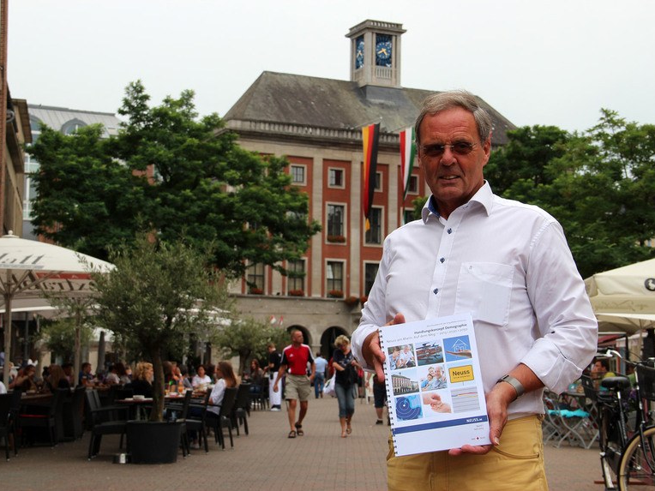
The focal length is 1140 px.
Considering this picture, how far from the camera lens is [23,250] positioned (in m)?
17.2

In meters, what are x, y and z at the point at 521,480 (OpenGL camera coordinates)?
(0.55, -0.66, -3.22)

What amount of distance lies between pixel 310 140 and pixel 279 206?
28319 mm

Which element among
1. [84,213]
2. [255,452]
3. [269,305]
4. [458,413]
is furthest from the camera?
[269,305]

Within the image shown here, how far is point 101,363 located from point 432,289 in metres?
33.0

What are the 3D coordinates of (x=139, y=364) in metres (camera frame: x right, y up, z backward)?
(-3.41, -2.16, -20.68)

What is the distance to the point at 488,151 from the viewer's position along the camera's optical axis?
3.60 metres

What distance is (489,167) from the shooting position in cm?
5884

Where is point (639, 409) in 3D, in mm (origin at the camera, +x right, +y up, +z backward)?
(2603, -1364, -9517)

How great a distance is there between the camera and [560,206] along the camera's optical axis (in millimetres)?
42842

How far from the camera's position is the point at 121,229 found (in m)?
46.3

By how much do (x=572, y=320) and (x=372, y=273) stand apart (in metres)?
76.5

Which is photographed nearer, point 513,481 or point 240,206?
point 513,481

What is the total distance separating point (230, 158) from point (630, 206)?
62.4ft

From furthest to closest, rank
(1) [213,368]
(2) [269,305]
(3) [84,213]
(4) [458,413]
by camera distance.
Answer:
1. (2) [269,305]
2. (3) [84,213]
3. (1) [213,368]
4. (4) [458,413]

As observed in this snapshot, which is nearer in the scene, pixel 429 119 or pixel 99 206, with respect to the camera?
pixel 429 119

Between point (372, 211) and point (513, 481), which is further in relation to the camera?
point (372, 211)

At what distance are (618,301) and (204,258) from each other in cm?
651

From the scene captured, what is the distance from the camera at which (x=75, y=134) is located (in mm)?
47371

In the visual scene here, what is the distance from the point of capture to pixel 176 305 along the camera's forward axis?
16352mm

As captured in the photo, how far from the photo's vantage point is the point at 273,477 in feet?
47.6

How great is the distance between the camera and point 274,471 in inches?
605

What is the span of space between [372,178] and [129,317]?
1570 inches
